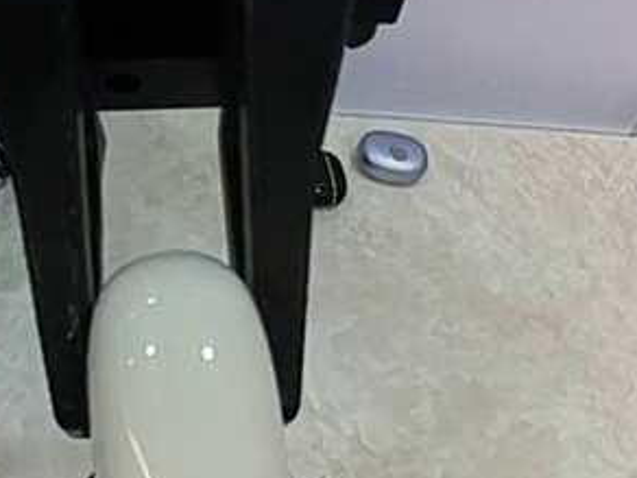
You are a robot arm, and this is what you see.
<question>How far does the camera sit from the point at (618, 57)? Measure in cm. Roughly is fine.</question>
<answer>77 centimetres</answer>
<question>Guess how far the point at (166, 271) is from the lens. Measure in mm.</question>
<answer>87 millimetres</answer>
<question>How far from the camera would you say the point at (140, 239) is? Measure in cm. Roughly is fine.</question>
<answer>54 centimetres</answer>
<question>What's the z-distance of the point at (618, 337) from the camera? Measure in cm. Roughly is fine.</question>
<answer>60 centimetres</answer>
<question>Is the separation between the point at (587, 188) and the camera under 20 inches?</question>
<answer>no</answer>
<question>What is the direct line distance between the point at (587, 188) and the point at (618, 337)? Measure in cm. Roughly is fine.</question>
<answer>17 centimetres</answer>
